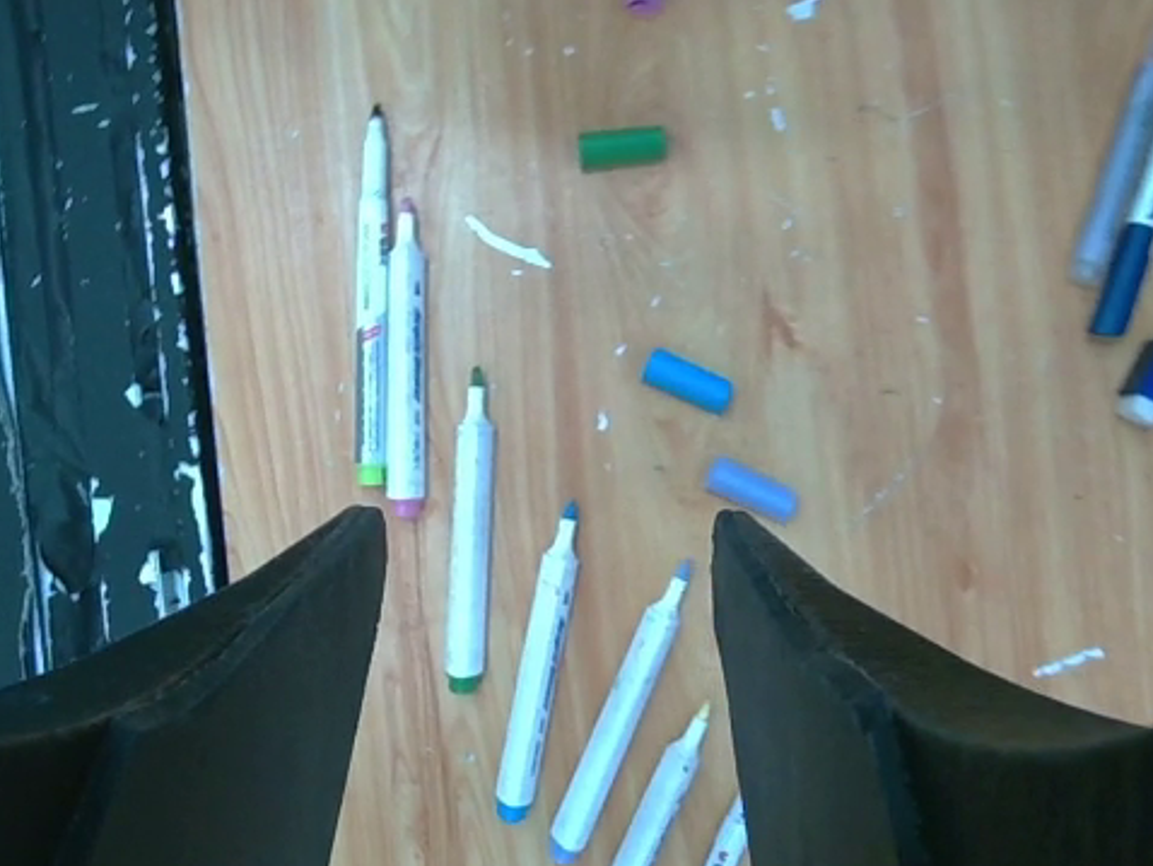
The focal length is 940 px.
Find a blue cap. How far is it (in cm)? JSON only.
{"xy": [671, 372], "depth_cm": 32.5}
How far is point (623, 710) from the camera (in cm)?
32.3
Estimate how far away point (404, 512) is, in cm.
32.6
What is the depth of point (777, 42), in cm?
33.8
